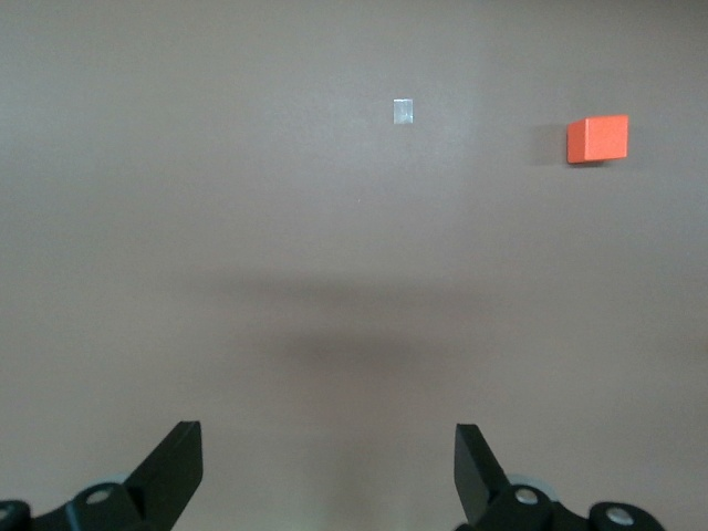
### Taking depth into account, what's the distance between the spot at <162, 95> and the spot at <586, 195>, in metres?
~0.569 metres

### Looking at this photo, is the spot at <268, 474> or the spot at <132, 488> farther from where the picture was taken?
the spot at <268, 474>

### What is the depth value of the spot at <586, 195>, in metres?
~0.559 metres

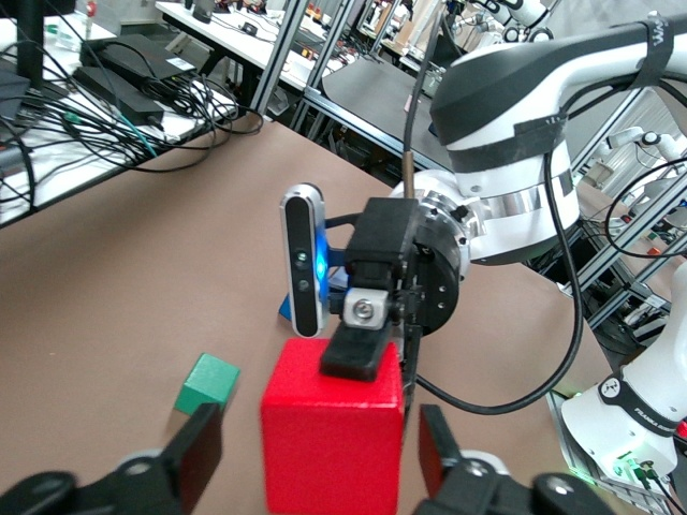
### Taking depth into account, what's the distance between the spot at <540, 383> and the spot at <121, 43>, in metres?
~1.311 metres

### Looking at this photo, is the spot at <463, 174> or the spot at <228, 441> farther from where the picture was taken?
the spot at <228, 441>

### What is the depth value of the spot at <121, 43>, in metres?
~1.057 metres

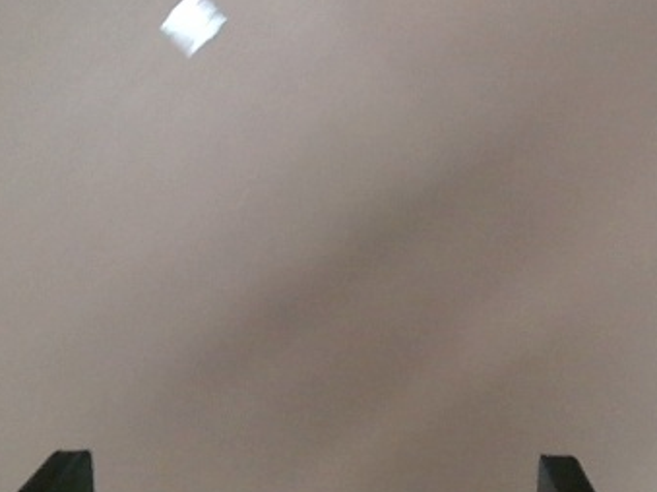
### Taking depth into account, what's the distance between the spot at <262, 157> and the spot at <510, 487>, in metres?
~0.322 metres

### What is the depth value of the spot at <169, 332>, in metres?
~0.552 metres

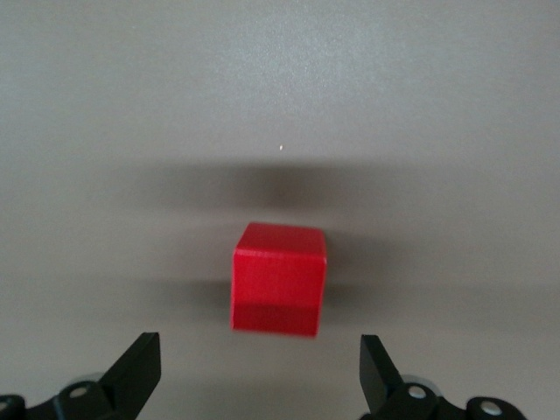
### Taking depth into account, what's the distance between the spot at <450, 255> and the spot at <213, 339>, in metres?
~0.172 metres

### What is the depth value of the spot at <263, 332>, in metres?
~0.191 metres

